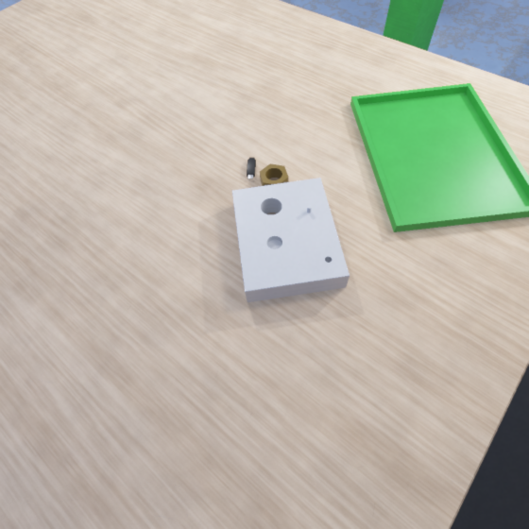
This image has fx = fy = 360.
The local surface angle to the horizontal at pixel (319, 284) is 89 deg.
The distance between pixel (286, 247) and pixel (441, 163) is 287 mm.
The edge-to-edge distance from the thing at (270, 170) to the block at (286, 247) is 8 mm.
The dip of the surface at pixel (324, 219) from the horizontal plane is 0 deg.
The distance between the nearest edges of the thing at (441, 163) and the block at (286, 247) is 84 mm.
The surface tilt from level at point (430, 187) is 0 deg.
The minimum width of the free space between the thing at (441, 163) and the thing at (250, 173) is 175 mm.
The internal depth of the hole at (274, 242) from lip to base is 8 mm.
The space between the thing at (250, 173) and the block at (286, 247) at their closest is 42 mm.
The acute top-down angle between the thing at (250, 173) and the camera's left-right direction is 88 deg.
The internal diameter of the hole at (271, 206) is 29 mm.
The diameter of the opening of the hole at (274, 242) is 20 mm.
